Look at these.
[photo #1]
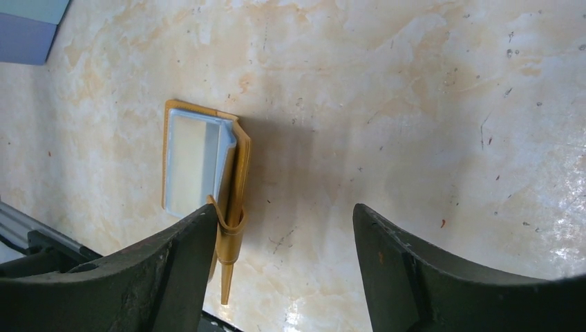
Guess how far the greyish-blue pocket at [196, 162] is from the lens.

Approximately 247 mm.

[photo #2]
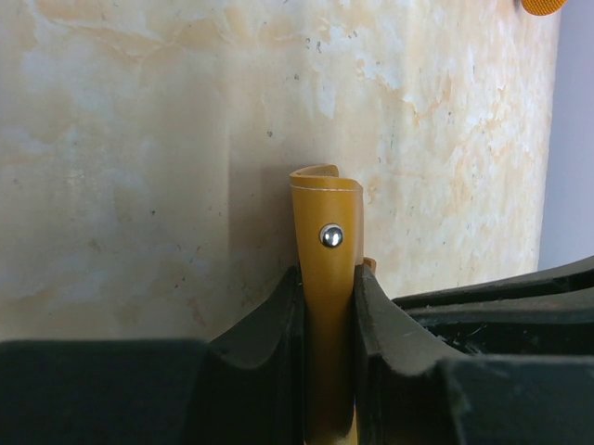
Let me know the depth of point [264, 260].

Approximately 148 mm.

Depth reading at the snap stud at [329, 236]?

Approximately 107 mm.

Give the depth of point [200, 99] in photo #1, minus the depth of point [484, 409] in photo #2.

216 mm.

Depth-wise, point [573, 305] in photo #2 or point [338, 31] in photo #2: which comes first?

Point [573, 305] in photo #2.

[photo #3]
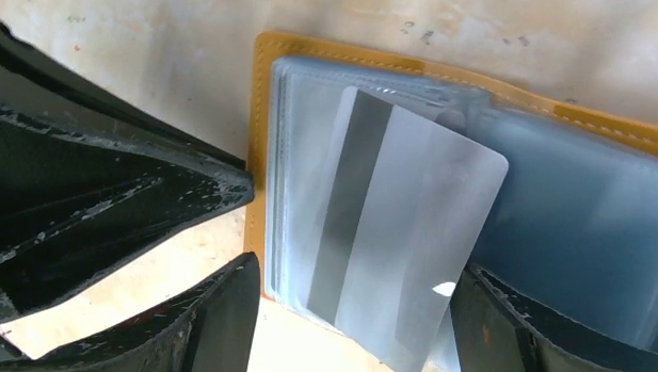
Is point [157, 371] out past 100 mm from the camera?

No.

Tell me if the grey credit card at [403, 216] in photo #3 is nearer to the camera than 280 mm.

Yes.

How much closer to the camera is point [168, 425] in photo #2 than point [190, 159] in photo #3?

117 mm.

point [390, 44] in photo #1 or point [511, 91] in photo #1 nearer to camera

Point [511, 91] in photo #1.

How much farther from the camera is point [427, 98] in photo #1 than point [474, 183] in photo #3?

37 mm.

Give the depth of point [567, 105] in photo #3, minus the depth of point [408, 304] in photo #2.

-21 mm.

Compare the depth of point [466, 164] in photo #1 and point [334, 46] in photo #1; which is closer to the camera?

Point [466, 164] in photo #1.

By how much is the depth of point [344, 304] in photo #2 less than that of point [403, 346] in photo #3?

33 mm.

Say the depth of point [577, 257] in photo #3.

Approximately 117 mm.

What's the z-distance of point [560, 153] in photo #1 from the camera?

Approximately 133 mm.

